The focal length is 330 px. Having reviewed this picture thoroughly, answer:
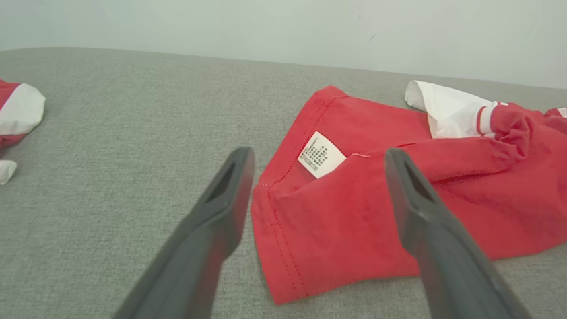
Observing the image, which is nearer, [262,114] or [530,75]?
[262,114]

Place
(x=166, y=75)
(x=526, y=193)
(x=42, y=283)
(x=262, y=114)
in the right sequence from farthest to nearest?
1. (x=166, y=75)
2. (x=262, y=114)
3. (x=526, y=193)
4. (x=42, y=283)

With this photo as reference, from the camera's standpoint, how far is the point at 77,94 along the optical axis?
32.4 cm

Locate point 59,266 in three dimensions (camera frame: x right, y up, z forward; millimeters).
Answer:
(-124, -59, 188)

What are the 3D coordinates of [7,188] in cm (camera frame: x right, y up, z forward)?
(-18.4, -2.0, 22.5)

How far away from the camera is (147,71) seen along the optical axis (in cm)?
37.9

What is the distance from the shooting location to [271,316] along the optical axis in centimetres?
17.7

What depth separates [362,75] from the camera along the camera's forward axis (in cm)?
44.0

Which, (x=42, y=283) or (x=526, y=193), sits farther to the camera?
(x=526, y=193)

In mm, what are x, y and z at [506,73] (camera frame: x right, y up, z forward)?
(502, 195, 686)

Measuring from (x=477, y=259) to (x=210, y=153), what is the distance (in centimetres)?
22.3

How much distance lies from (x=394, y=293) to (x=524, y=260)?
105 mm

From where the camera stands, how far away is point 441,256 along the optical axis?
0.229 ft

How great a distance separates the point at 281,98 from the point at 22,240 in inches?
9.40

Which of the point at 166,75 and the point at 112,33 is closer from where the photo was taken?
the point at 166,75

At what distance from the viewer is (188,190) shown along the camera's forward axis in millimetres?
233

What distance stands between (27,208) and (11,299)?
6.2 centimetres

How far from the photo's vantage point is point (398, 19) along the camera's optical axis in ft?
1.995

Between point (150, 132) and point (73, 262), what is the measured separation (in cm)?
12.1

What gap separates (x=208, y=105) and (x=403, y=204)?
10.39 inches

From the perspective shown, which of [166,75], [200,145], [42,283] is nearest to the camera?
[42,283]

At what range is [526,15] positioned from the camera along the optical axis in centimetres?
61.4

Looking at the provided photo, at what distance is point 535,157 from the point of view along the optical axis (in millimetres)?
239
